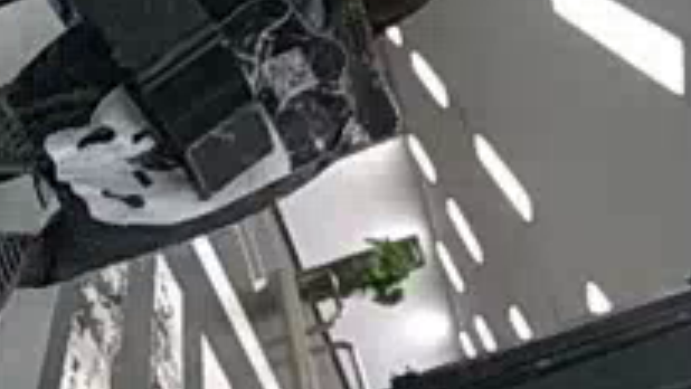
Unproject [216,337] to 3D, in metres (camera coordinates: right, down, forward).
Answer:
(-0.893, 0.978, 4.927)

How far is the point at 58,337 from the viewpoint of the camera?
2.589 metres

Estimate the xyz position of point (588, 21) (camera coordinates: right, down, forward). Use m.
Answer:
(1.232, -0.889, 3.907)

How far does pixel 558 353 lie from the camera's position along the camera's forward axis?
186.4 cm

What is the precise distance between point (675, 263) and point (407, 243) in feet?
13.487

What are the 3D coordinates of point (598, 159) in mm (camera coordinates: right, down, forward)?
(1503, -212, 4583)

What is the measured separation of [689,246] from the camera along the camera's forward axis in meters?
3.869

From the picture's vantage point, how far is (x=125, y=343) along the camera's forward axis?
3.205 meters

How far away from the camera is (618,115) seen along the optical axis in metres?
4.120

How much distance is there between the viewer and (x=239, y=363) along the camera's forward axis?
5316mm

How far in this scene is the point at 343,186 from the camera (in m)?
8.010

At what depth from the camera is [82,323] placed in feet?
9.288

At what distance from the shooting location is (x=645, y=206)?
420.1cm
